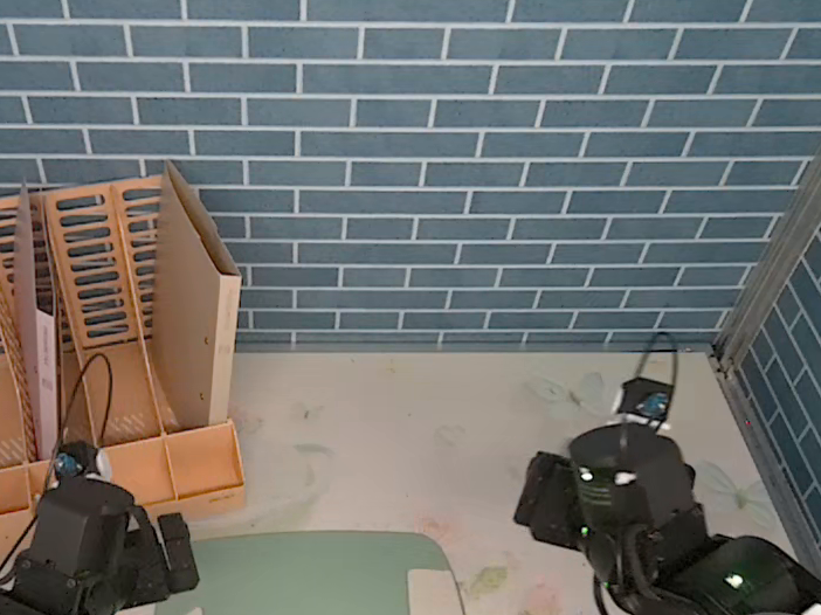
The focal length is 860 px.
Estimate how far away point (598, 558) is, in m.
0.61
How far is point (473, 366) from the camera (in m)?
1.23
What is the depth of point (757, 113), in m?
1.00
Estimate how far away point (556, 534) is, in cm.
69.4
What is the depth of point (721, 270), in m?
1.17
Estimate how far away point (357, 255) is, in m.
1.15
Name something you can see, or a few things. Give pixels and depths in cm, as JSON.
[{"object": "white papers in organizer", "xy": [39, 330], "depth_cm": 86.1}]
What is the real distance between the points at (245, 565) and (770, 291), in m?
0.81
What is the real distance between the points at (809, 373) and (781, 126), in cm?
31.2
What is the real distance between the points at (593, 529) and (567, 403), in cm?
62.7
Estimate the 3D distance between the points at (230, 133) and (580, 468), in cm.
62.2
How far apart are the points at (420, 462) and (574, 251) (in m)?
0.34
